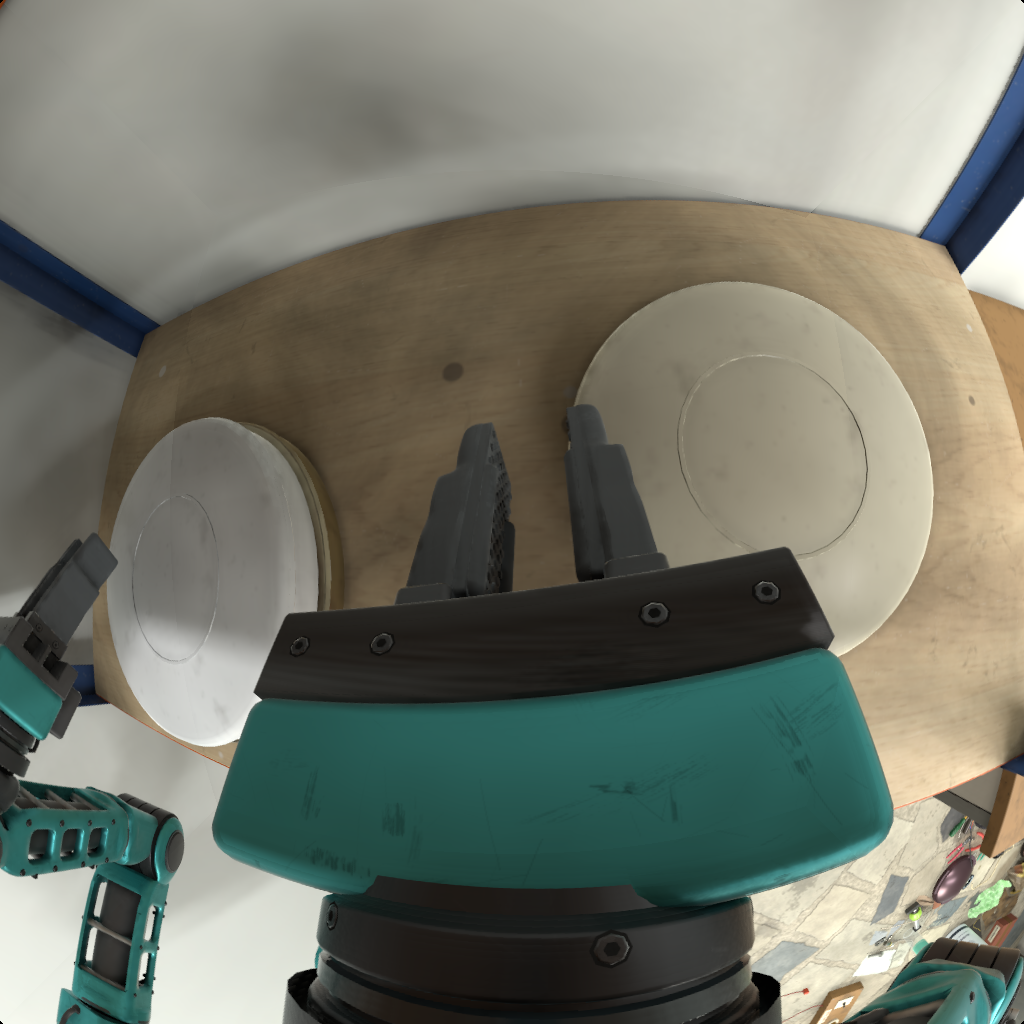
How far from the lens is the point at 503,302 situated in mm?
268

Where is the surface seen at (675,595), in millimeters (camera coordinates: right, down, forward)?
(24, 12, 61)

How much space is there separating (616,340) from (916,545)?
20.0 cm

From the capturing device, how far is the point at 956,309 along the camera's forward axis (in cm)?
19.4

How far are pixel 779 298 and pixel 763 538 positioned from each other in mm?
143

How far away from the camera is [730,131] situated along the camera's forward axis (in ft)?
0.62

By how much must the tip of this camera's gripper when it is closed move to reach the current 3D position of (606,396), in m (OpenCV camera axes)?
(0.039, -0.036, 0.058)

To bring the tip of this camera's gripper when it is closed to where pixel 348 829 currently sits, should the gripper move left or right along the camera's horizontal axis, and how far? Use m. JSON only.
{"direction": "left", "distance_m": 0.030}

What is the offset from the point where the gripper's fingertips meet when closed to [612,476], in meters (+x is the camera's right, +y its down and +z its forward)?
(0.016, 0.014, -0.048)

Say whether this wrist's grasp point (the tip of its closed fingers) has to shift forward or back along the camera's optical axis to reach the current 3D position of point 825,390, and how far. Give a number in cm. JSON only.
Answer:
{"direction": "forward", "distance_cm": 3.4}

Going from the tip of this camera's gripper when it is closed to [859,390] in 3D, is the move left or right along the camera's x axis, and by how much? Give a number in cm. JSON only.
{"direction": "right", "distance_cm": 18.4}

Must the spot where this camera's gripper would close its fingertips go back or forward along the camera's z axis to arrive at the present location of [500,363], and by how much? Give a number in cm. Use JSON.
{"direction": "forward", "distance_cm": 10.7}

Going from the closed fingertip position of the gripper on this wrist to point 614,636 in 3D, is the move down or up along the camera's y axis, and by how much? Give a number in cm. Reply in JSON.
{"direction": "down", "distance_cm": 4.0}

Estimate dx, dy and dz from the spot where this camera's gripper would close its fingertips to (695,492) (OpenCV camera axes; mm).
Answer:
(77, 13, 40)

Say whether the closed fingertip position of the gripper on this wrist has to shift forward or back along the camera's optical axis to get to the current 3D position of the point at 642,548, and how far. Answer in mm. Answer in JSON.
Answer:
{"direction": "back", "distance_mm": 68}

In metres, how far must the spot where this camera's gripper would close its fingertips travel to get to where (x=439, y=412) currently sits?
0.13

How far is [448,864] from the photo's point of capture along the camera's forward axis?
37mm

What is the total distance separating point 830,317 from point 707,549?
6.48 inches

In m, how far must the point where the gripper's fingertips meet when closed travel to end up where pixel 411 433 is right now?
0.13

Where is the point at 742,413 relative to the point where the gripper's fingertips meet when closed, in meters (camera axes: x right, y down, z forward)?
(0.107, -0.027, 0.042)
